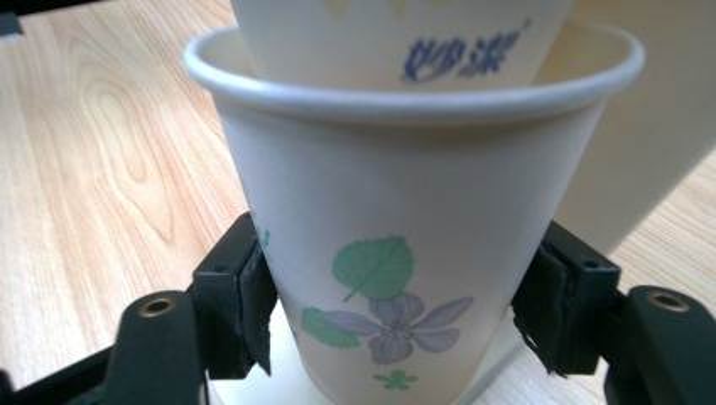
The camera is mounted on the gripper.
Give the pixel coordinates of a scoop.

I can't see the scoop here.

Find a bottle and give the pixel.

I don't see the bottle anywhere in the frame.

At which pixel can you see the lowest paper cup, and how far away, in inches?

[397, 279], 2.2 inches

